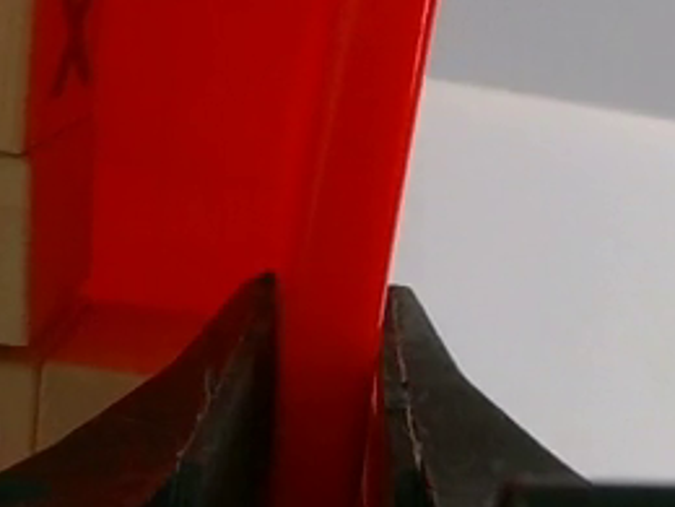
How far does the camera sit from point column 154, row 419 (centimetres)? 9.4cm
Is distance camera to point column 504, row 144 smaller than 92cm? yes
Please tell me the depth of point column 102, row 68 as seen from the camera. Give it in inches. 7.1in
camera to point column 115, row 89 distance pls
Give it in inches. 7.2in
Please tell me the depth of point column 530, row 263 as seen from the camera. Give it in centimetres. 70.1cm
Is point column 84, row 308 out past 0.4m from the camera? no
